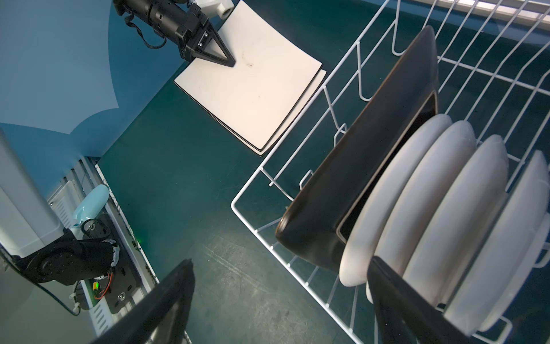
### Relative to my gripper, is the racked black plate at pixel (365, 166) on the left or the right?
right

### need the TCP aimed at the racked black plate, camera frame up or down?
up

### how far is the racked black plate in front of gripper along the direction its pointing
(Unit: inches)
2.5 inches

